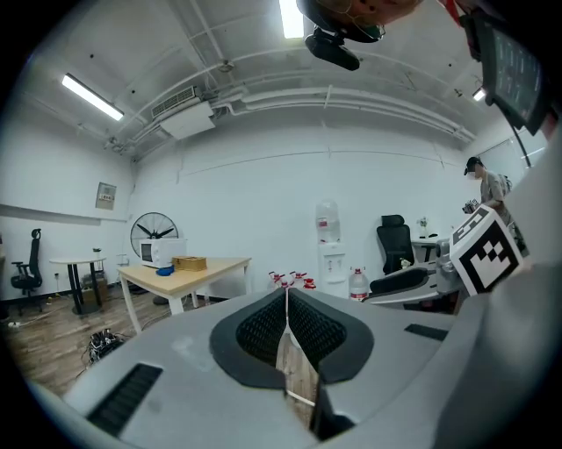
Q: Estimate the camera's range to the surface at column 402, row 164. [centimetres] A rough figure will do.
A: around 163 cm
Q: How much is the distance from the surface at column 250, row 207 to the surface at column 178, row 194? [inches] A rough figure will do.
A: around 56 in
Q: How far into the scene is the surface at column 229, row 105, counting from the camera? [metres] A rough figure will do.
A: around 1.39 m
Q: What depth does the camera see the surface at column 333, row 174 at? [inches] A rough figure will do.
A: around 67 in
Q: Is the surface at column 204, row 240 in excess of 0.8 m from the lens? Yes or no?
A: yes
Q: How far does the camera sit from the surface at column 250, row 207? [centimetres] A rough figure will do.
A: around 177 cm
